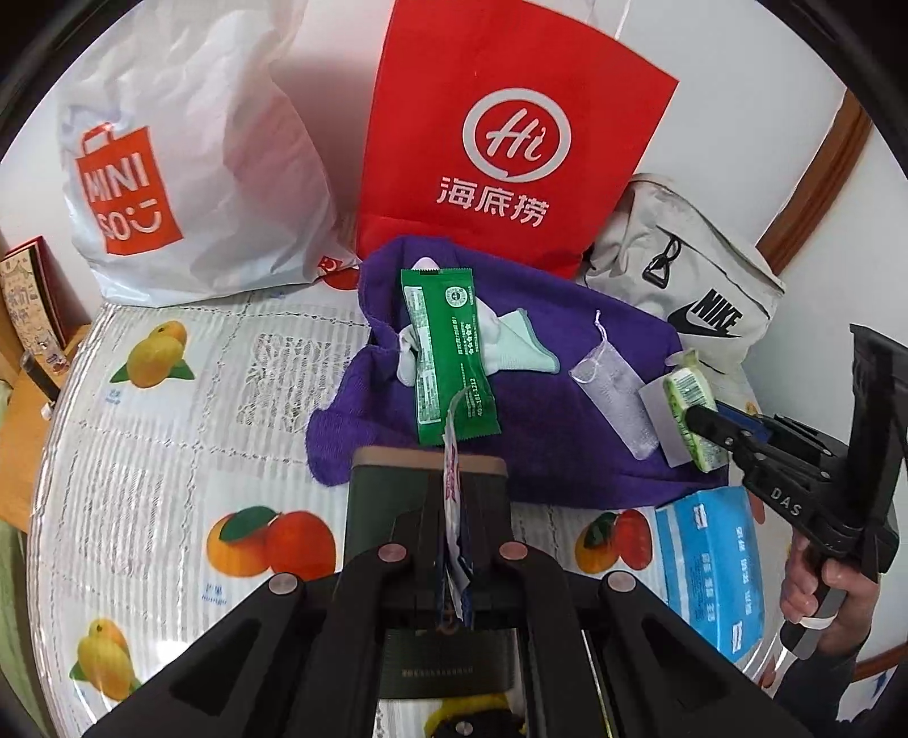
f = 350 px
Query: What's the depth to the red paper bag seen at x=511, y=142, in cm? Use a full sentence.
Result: From the lens, the red paper bag seen at x=511, y=142 is about 21.7 cm away.
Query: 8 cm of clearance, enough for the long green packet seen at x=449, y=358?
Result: yes
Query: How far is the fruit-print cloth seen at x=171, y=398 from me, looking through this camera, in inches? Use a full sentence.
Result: In camera coordinates, the fruit-print cloth seen at x=171, y=398 has a depth of 7.7 in.
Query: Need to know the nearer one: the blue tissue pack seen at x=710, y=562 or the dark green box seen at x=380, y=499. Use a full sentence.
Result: Measured from the camera, the closer of the blue tissue pack seen at x=710, y=562 and the dark green box seen at x=380, y=499 is the dark green box.
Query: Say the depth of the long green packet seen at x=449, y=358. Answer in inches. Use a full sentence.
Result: Relative to the camera, the long green packet seen at x=449, y=358 sits at a depth of 9.4 in.
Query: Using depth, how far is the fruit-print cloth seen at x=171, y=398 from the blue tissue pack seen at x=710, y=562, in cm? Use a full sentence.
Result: The vector from the fruit-print cloth seen at x=171, y=398 to the blue tissue pack seen at x=710, y=562 has a length of 41.7 cm.
